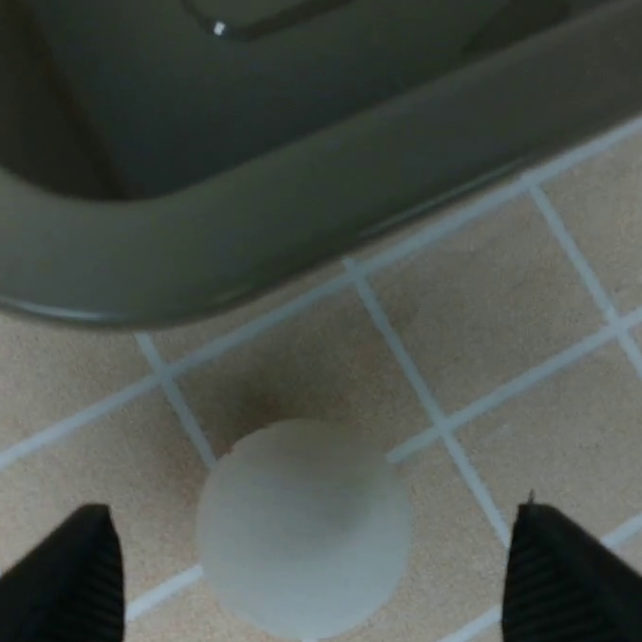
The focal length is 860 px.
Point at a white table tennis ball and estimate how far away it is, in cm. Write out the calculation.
Position in the image: (301, 523)
Opposite edges: (303, 420), (303, 638)
Apparent size = 638 - 420 = 218 px
Actual size ≈ 3.8 cm
Depth = focal length × actual size / apparent size = 860 × 3.8 / 218 = 15.0 cm
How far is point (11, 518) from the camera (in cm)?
17.2
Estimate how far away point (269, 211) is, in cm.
9.6
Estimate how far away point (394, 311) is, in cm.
19.1
